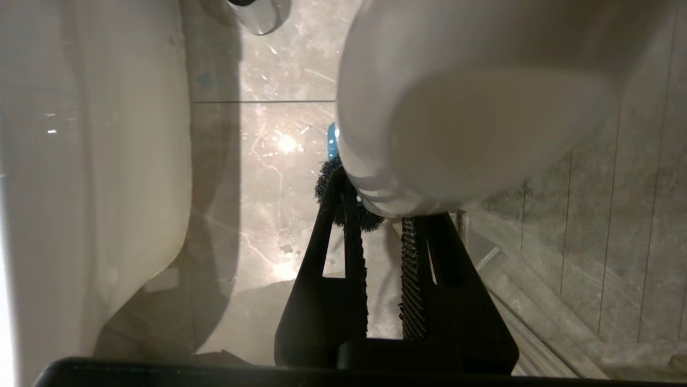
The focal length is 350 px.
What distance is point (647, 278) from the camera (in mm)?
655

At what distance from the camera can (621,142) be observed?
621 mm

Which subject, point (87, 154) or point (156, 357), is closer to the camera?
point (87, 154)

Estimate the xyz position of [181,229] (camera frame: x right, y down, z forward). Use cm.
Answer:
(-28.8, 6.9, 60.7)

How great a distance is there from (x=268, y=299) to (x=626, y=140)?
718mm

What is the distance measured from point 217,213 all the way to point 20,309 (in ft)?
1.343

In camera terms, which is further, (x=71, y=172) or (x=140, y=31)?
(x=140, y=31)

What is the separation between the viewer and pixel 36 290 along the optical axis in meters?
0.234

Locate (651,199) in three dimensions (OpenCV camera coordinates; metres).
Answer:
(0.571, 0.018, 0.636)

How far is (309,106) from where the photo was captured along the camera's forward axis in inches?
23.68

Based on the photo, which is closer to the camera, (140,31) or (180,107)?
(140,31)

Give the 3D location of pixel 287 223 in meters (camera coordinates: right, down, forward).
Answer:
(-0.105, 0.059, 0.633)

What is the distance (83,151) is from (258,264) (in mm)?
391

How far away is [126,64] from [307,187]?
1.048 ft

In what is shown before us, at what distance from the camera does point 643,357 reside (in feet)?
2.220

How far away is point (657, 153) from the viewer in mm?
626

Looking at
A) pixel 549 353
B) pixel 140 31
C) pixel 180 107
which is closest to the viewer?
pixel 140 31

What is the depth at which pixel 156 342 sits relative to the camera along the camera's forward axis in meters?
0.649

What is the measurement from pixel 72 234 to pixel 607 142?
784 millimetres

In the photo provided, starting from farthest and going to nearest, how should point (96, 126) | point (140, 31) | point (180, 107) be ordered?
1. point (180, 107)
2. point (140, 31)
3. point (96, 126)

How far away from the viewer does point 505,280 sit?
2.131 ft

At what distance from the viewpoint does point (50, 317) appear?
0.249 m

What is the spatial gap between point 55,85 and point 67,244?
0.122 m
